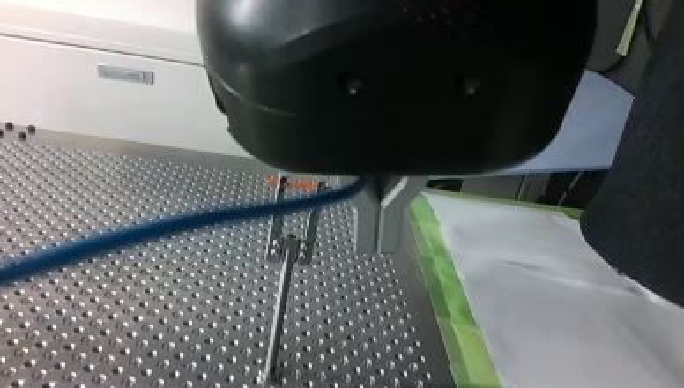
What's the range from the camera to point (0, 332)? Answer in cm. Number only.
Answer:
39.9
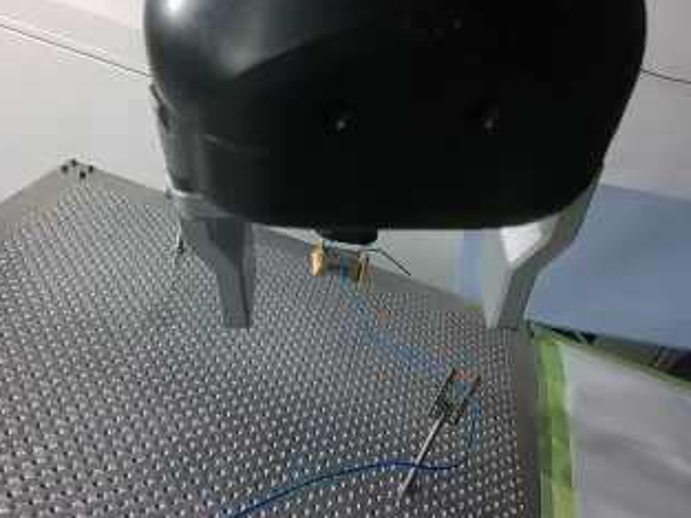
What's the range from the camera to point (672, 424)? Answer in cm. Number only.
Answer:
100.8
